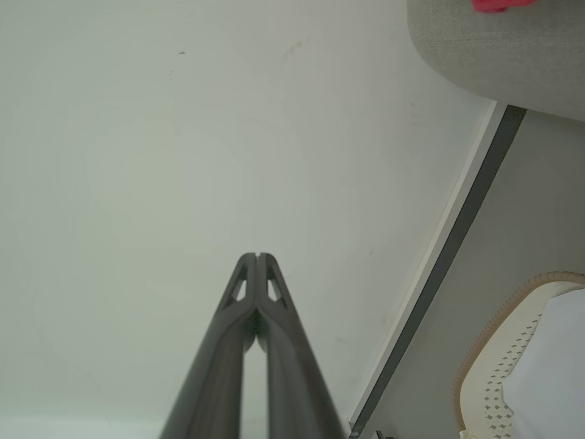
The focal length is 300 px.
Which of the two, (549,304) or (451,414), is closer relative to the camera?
(549,304)

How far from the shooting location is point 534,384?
42.0 cm

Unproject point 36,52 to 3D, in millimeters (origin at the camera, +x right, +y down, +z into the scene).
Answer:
(-381, -252, 411)

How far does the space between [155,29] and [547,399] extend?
755 millimetres

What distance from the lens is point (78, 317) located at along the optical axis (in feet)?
2.08

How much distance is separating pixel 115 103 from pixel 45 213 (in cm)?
26.0

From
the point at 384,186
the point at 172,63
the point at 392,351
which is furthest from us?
the point at 392,351

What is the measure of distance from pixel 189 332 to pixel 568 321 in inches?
27.39

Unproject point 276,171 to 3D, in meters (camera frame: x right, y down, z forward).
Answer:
(-0.030, -0.087, 0.553)

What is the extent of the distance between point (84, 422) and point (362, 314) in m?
0.92

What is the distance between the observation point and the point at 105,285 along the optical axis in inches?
23.79

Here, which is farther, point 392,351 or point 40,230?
point 392,351

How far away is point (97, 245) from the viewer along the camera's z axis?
0.56 m

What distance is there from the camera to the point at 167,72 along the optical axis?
1.495 ft

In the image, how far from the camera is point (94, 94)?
1.476 ft

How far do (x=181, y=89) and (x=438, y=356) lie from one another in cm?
77.8

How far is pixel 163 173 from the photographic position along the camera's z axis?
52.1 centimetres

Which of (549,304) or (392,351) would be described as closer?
(549,304)

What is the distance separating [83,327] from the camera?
2.118 ft

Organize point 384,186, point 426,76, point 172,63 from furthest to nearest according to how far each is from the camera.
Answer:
1. point 384,186
2. point 426,76
3. point 172,63

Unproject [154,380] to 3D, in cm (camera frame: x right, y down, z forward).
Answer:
(-38.5, 44.9, 75.9)

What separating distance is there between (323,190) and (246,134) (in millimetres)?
178

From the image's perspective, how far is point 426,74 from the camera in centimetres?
52.0
